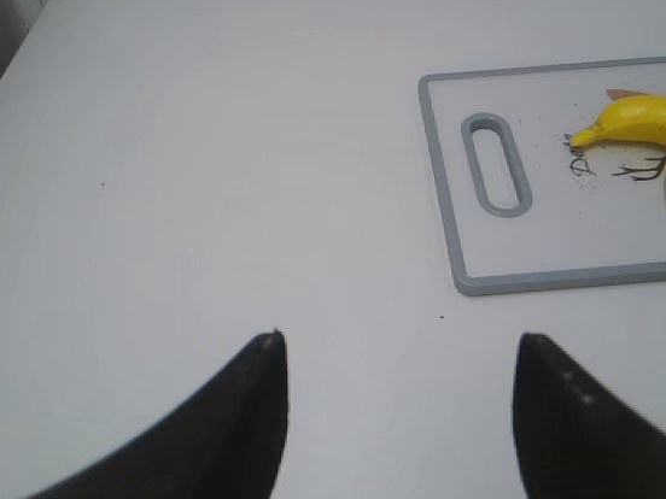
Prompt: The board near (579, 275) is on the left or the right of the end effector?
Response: Right

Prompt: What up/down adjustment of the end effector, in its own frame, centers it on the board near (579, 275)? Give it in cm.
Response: 9.8 centimeters down

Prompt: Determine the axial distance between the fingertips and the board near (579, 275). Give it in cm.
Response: About 25.5 centimeters

